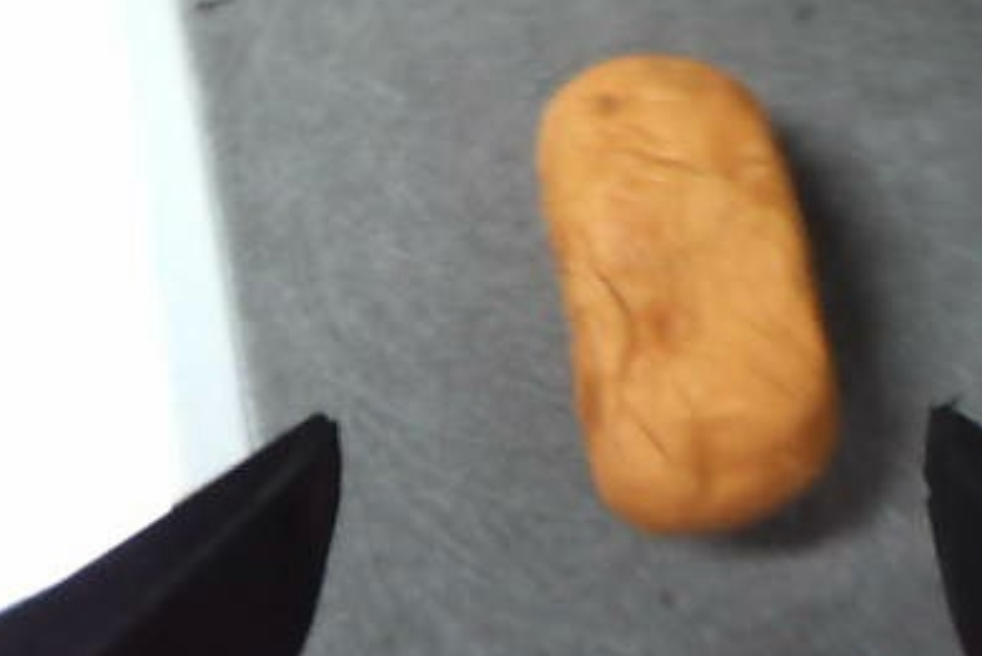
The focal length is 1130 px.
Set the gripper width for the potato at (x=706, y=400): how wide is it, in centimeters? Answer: Close to 4.3 centimeters.
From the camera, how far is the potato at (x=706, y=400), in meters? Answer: Approximately 0.187 meters.
